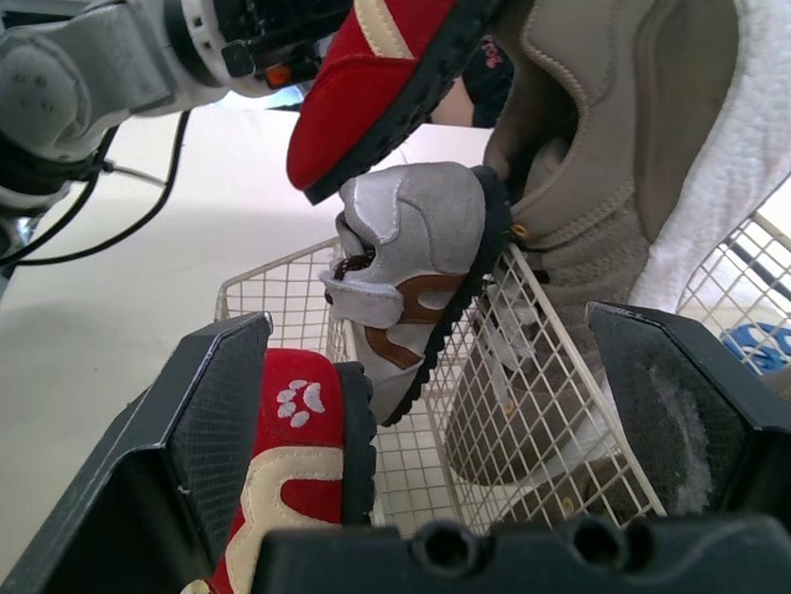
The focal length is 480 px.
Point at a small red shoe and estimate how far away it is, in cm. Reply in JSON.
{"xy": [397, 56], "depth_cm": 15.7}
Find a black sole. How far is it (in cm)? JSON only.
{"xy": [462, 31], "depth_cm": 15.3}
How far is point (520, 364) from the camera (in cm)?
21.7
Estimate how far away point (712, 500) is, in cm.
6.5
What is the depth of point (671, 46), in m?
0.147
